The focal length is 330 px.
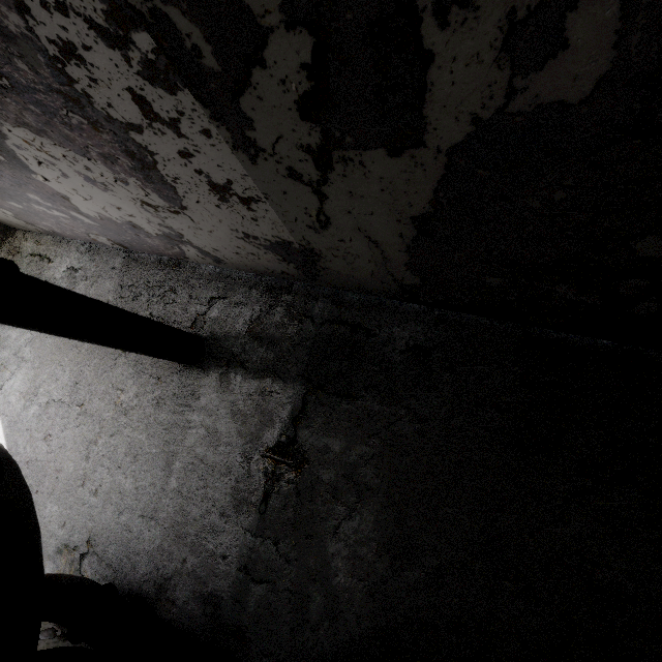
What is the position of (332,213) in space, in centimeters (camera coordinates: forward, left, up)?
(343, -2, 122)

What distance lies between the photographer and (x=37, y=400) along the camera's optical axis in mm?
7031

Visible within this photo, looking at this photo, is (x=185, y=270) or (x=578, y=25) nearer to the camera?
(x=578, y=25)

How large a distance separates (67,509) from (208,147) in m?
7.10

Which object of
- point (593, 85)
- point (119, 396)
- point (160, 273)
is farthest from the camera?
point (160, 273)

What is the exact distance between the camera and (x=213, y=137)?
2771 millimetres

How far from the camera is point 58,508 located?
6270mm

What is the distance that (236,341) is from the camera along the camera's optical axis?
6176 millimetres

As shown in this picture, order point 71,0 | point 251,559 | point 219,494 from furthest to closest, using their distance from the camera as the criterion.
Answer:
1. point 219,494
2. point 251,559
3. point 71,0

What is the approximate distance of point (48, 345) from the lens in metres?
7.33

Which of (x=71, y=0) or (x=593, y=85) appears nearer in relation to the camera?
(x=593, y=85)

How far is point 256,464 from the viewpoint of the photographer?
18.1ft

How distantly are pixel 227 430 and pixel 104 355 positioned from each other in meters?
3.31

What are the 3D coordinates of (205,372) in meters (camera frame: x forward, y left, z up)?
(6.18, 2.35, -0.78)

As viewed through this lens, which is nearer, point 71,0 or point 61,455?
point 71,0

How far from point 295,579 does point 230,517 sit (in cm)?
138

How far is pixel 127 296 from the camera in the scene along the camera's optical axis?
23.3 ft

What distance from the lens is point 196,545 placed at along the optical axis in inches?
214

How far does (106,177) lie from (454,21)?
169 inches

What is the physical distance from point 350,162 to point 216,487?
5.39 meters

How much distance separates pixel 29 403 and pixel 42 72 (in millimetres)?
7087

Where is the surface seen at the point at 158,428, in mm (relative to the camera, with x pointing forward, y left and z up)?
(6145, 3197, -1815)

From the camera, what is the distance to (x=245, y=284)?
6426 mm
